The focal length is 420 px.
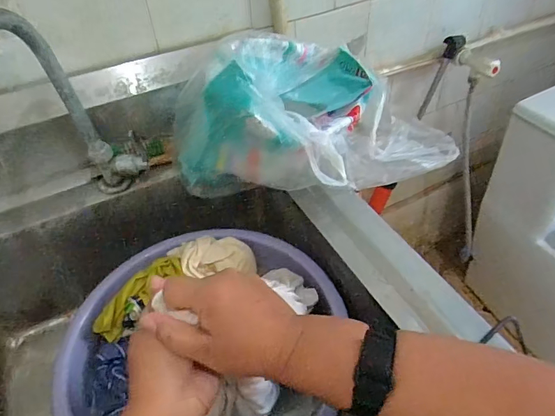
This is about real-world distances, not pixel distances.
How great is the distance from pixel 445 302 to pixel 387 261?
71 millimetres

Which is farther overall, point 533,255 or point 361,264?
point 533,255

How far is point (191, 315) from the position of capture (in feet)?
1.10

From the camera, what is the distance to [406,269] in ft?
1.50

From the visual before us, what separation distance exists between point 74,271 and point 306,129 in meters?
0.37

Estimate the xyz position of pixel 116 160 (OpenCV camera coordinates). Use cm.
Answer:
(-21.1, -6.3, 55.1)

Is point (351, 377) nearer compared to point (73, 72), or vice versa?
point (351, 377)

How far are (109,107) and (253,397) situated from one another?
1.312 ft

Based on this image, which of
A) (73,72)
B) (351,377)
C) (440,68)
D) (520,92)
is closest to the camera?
(351,377)

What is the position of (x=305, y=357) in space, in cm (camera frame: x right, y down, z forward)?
(2.1, 11.3, 31.7)

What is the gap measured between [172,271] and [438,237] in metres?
0.94

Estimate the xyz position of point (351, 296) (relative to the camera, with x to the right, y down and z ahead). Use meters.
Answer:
(0.087, 0.104, 0.492)

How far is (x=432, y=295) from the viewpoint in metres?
0.44

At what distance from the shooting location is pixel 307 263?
0.55 metres

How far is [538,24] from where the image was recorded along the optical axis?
36.91 inches

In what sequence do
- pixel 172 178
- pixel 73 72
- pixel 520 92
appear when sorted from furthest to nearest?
pixel 520 92
pixel 172 178
pixel 73 72

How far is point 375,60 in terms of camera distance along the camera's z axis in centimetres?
76.8

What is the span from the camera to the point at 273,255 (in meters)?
0.57

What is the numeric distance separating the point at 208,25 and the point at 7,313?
0.48 m

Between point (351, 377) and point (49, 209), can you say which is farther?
point (49, 209)

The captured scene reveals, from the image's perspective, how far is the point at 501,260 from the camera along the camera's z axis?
1014 millimetres

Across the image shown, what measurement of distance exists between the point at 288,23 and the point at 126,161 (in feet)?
1.12

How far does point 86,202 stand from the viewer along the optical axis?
1.864 feet
